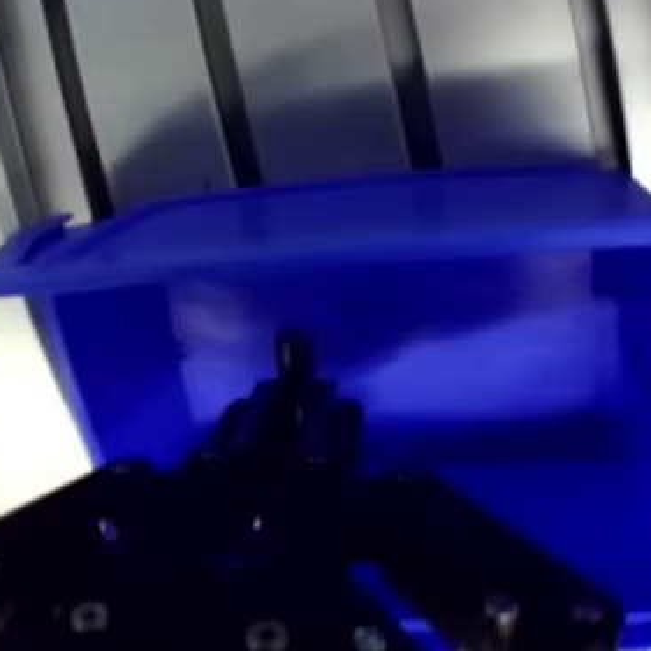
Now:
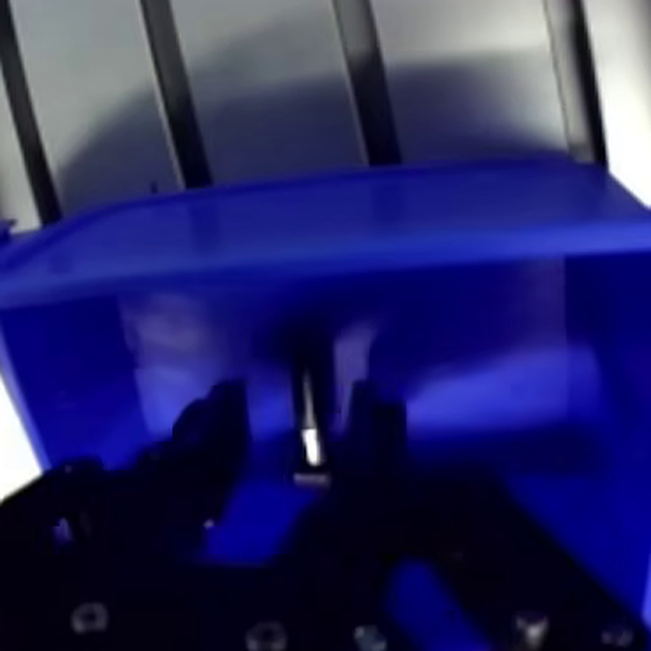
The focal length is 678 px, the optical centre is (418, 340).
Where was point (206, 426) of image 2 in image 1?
[259, 406]
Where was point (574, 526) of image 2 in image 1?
[596, 507]
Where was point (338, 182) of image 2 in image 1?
[383, 182]
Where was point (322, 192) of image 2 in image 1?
[371, 191]
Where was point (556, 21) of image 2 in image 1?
[584, 36]
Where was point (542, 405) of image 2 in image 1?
[567, 393]
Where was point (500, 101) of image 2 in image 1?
[532, 110]
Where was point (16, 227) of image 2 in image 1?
[71, 221]
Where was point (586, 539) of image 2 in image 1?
[608, 518]
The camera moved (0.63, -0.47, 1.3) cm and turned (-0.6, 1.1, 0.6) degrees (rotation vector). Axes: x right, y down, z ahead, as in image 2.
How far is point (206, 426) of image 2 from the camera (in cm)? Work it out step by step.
In image 1: (259, 406)
Lens distortion: too large to triangulate
Depth by eye ≈ 14.5 cm
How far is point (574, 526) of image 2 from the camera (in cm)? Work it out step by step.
In image 1: (596, 507)
Lens distortion: too large to triangulate
Depth by eye ≈ 17.4 cm
